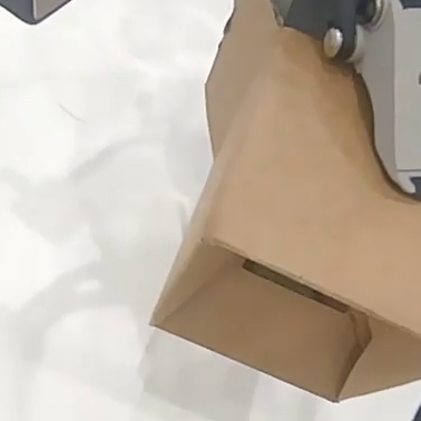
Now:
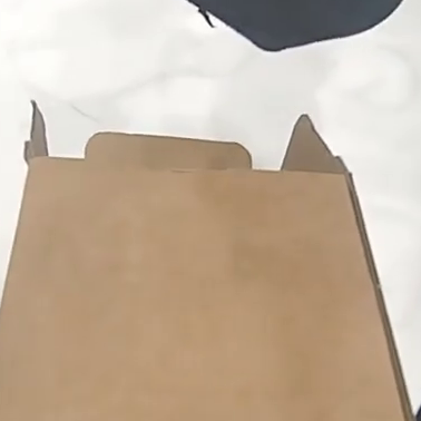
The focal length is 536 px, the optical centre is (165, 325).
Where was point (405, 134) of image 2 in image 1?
hidden
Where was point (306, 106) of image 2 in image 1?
hidden
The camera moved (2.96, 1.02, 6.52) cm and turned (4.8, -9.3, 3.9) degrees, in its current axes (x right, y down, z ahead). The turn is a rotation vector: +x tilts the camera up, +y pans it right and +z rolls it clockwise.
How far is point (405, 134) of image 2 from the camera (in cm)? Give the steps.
Match in image 1: hidden, so can't triangulate
Depth by eye ≈ 28.1 cm
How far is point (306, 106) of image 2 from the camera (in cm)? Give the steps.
Match in image 1: hidden, so can't triangulate
Depth by eye ≈ 28.7 cm
